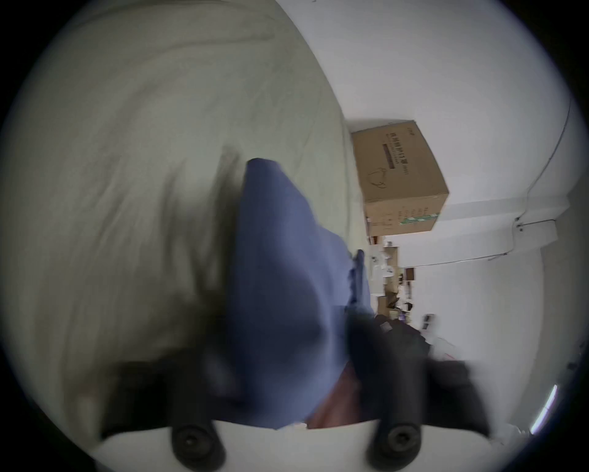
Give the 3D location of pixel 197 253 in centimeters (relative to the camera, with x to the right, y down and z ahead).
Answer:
(-5.0, 0.9, 8.2)

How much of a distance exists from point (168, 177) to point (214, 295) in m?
0.066

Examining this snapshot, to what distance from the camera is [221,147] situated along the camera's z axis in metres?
0.098

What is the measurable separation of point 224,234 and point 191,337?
6.2cm

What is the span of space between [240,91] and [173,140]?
90 millimetres

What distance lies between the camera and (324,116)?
1.219 ft

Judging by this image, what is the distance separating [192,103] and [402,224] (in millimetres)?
1200

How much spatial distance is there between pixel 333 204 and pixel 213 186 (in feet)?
0.824

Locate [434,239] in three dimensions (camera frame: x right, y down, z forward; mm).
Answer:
(2314, 39, 2303)

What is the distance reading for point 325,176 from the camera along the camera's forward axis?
0.284 m

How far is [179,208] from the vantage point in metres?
0.073

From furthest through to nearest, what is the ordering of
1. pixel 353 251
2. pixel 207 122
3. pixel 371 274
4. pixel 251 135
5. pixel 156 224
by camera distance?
pixel 371 274, pixel 353 251, pixel 251 135, pixel 207 122, pixel 156 224

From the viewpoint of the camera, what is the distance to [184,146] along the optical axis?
0.074 metres

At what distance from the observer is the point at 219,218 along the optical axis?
9.6 cm

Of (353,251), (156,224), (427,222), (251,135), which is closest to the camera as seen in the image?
(156,224)

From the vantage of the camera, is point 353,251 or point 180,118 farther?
point 353,251

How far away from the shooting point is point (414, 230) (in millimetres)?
1068

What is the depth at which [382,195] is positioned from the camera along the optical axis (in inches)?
32.08

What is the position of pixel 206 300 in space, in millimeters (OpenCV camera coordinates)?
(-48, 34, 82)

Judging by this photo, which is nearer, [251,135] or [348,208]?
[251,135]

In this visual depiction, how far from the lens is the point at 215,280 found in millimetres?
89

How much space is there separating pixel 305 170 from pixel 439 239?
3.151m

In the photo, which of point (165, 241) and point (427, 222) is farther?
point (427, 222)
